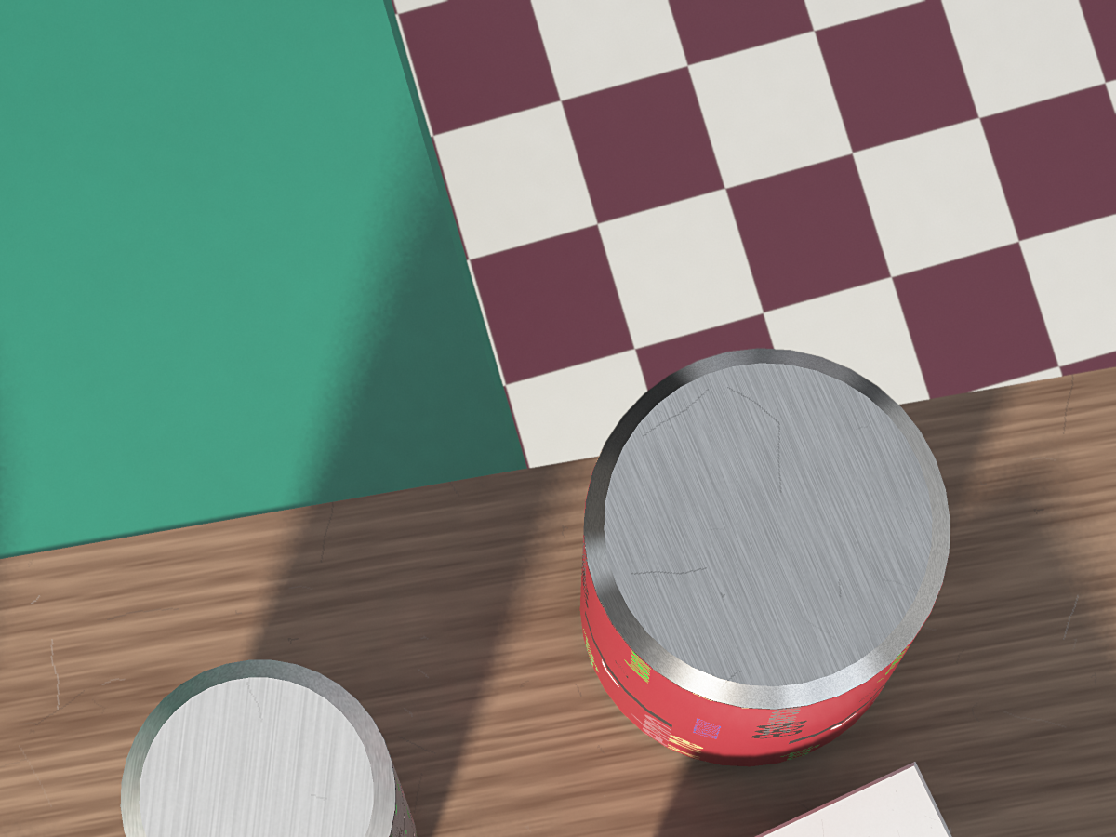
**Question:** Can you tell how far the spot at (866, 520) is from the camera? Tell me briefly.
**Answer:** Approximately 76.4 cm.

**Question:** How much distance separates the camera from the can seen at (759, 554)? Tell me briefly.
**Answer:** Looks like 76.3 cm.

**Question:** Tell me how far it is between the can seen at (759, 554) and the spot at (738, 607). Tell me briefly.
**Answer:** About 1.2 cm.

